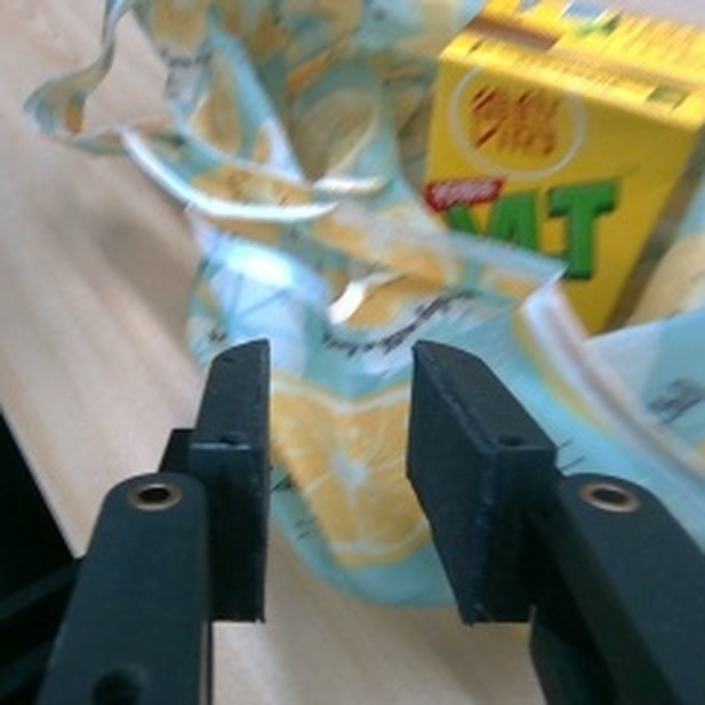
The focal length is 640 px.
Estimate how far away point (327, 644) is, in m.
0.180
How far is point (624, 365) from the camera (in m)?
0.108
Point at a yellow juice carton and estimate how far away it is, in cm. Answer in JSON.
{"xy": [580, 92], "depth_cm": 14.7}
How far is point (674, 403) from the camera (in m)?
0.115
